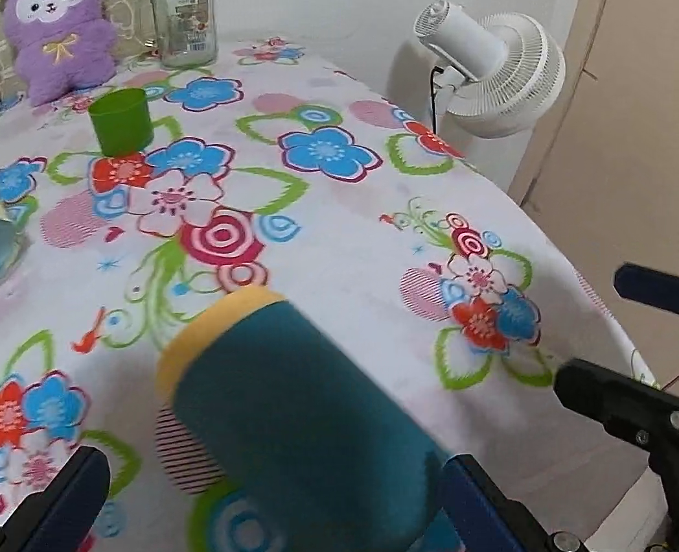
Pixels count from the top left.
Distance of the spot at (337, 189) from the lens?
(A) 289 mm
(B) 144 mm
A
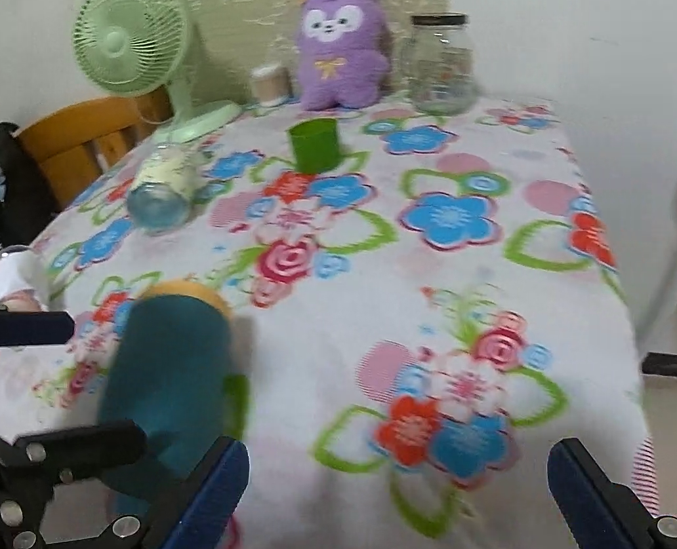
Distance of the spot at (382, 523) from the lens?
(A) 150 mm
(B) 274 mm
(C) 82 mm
A
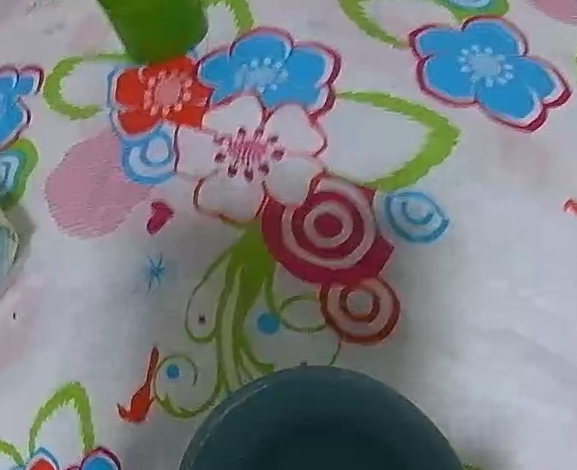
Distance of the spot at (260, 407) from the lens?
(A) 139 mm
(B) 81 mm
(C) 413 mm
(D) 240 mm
B
